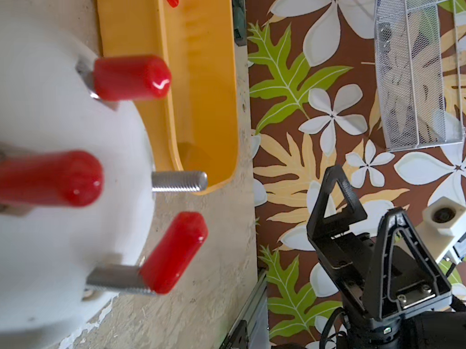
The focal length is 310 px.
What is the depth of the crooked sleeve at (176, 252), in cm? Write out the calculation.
True size: about 1.1 cm
Opposite edges: (160, 241), (190, 262)
Apparent size = sqrt((190 - 160)^2 + (262 - 241)^2) = 37 px
Depth = focal length * true size / apparent size = 310 * 1.1 / 37 = 9.2 cm
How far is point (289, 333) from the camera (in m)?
0.79
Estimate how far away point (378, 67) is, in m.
0.59
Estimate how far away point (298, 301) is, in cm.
77.2
